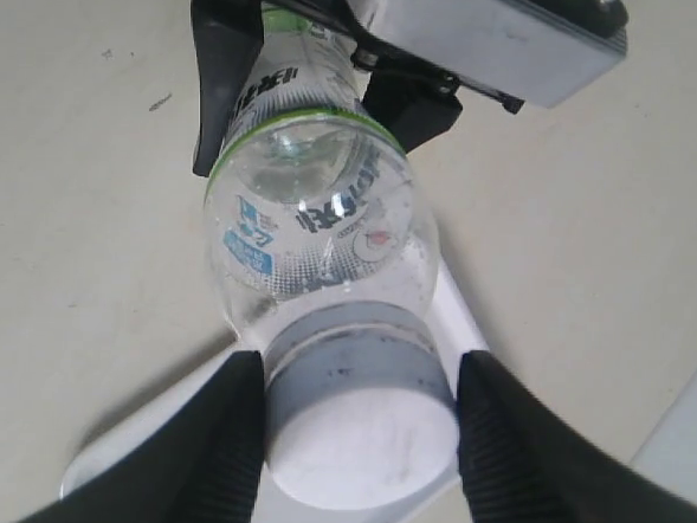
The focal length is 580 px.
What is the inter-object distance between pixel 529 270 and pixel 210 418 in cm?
37.6

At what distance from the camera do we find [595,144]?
42.1 centimetres

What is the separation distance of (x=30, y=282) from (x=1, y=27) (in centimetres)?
12.2

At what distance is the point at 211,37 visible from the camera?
0.170 meters

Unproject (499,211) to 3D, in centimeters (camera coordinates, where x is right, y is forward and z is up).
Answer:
(10.6, 40.5, 3.5)

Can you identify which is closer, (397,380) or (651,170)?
(397,380)

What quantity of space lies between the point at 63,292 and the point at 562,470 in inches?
11.42

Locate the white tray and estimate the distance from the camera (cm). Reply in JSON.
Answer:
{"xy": [111, 447], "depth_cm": 34.0}

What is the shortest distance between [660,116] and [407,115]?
0.313 metres

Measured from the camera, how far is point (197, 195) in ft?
1.043

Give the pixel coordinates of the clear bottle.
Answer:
(316, 220)

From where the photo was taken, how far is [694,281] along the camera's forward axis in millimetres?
511

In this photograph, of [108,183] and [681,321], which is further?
[681,321]

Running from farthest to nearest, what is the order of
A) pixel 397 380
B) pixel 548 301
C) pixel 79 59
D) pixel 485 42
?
pixel 548 301 > pixel 79 59 > pixel 485 42 > pixel 397 380

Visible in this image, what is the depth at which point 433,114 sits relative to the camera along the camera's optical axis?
218 mm

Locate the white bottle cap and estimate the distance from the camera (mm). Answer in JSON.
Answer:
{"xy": [360, 434], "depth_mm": 96}

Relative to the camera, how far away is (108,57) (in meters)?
0.281

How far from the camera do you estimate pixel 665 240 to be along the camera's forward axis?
1.584ft

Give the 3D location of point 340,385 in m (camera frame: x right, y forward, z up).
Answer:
(-0.001, 0.099, -0.021)

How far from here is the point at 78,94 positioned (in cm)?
28.1
